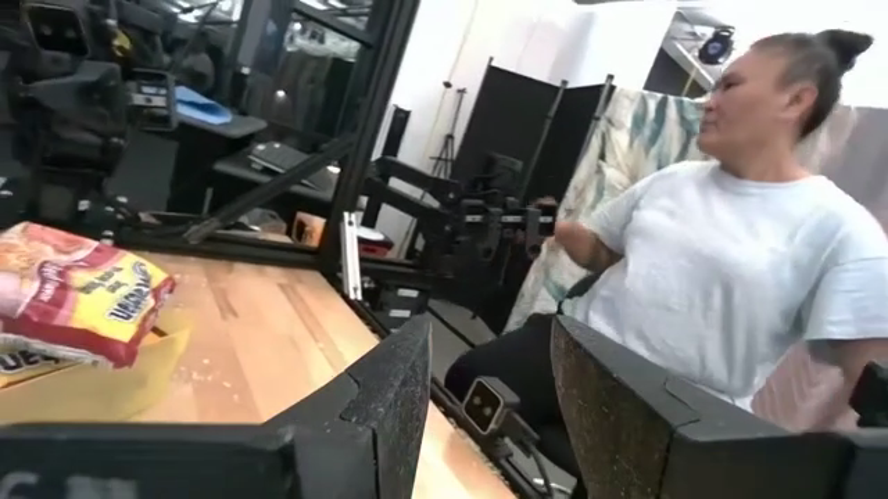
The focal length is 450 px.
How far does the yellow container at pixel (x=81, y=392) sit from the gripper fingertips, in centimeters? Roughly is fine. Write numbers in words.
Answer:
Thirty-one centimetres
